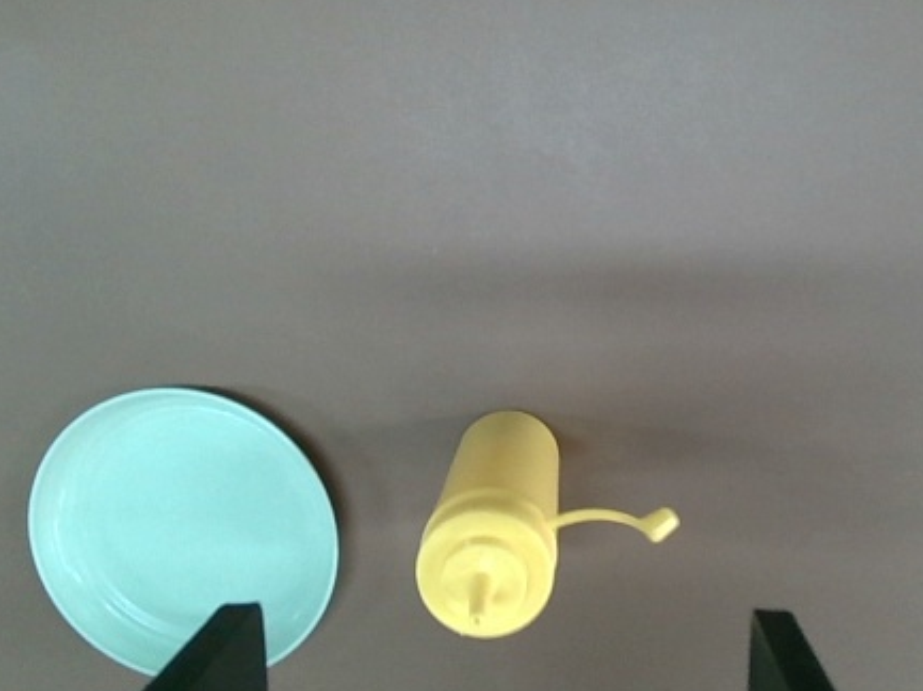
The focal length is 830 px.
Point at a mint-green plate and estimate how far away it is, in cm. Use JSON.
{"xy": [177, 506], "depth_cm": 53.5}
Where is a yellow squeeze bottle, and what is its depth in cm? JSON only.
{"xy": [487, 555], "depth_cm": 35.6}
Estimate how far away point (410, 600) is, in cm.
54.9
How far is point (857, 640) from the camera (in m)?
0.542
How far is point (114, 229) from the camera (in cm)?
51.1
